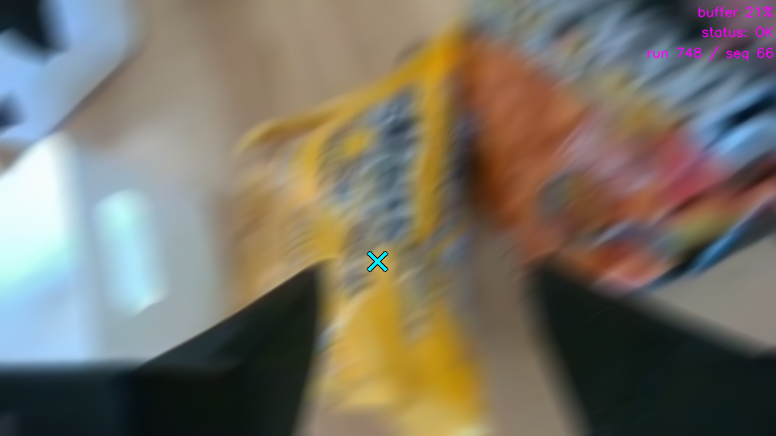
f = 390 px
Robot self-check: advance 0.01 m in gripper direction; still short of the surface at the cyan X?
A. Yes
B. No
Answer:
A. Yes
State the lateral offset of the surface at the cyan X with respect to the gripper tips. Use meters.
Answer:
left 0.014 m
